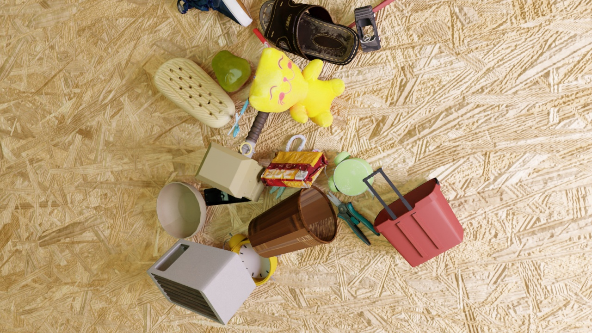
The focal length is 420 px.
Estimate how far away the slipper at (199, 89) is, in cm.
104.6
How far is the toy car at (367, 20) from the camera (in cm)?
85.9
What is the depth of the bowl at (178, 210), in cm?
112.0
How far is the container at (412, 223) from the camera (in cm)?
83.0
